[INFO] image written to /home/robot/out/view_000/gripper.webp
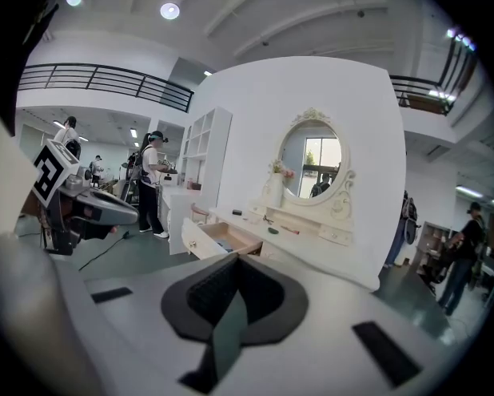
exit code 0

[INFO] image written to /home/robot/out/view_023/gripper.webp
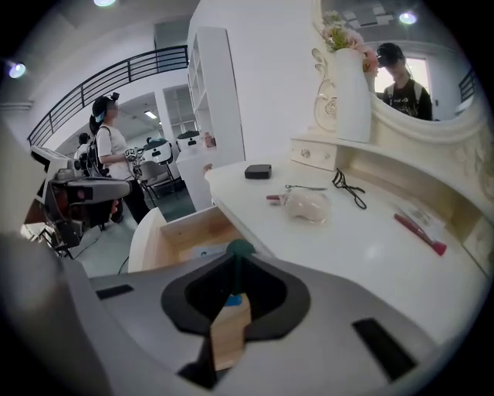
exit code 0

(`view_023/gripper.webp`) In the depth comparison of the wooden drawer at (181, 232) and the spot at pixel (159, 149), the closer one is the wooden drawer at (181, 232).
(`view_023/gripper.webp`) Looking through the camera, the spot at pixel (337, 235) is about 0.12 meters away.
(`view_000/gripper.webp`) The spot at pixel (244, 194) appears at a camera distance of 1.20 meters.
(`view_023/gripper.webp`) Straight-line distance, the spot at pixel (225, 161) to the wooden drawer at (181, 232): 0.81 meters.
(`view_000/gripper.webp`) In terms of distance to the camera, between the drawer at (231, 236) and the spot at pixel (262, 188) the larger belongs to the spot at pixel (262, 188).
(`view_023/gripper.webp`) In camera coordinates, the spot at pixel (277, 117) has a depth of 0.53 meters.
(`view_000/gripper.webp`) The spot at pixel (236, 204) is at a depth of 1.29 meters.
